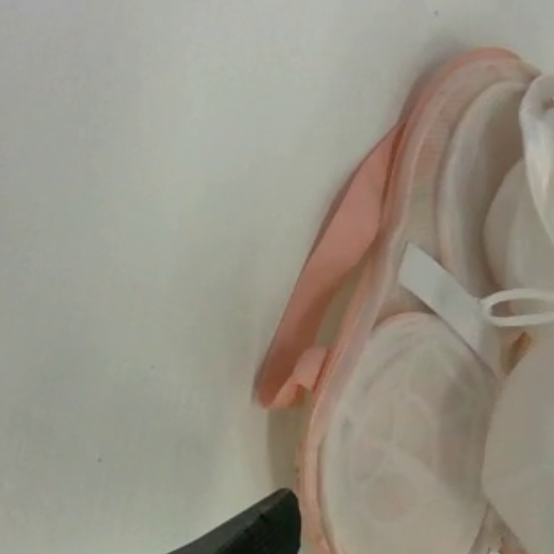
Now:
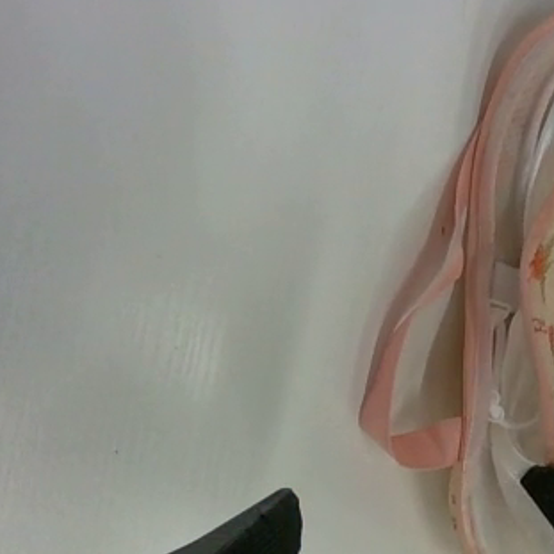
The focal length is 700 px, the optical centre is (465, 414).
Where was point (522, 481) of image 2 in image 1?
moved
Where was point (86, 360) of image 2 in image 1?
[77, 377]
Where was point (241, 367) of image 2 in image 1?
[214, 386]
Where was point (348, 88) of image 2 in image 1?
[303, 142]
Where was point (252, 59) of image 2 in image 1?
[218, 118]
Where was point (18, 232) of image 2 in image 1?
[20, 264]
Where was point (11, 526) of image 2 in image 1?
[10, 525]
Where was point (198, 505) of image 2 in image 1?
[177, 511]
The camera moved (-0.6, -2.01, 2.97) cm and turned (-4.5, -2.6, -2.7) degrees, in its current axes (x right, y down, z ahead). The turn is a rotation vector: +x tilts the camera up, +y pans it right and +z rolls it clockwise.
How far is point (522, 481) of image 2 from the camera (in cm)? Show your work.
Same point in image 1: it moved, so can't triangulate
Depth ≈ 32.5 cm
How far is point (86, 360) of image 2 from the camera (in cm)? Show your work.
Same point in image 1: (77, 377)
Lens distortion: small
Without the rotation = (77, 377) rotated by (4.5, 2.6, 2.7) degrees = (118, 306)
Parallax in y = 306 - 360 = -54 px
Pixels from centre = 306 - 414 = -108 px
Depth = (focal length × move down - pixels from centre × move ahead) / parallax = (700 × (-2.01) - (-108) × 2.97) / (-54) = (-1407 - (-320.76)) / (-54) = -1086.24 / (-54) = 20.1 cm
